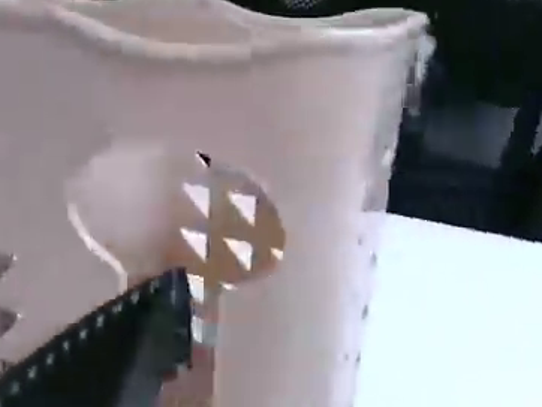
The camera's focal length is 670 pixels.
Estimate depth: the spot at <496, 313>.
Roughly 13.7in.
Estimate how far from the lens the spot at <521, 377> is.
It's 12.2in away.
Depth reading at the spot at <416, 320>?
It's roughly 13.1in from the lens.
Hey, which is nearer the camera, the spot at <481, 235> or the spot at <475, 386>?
The spot at <475, 386> is nearer.
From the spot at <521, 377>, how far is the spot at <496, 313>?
Around 1.7in, point to point.
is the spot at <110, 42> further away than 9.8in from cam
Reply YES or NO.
NO
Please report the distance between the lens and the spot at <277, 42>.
5.1in from the camera.
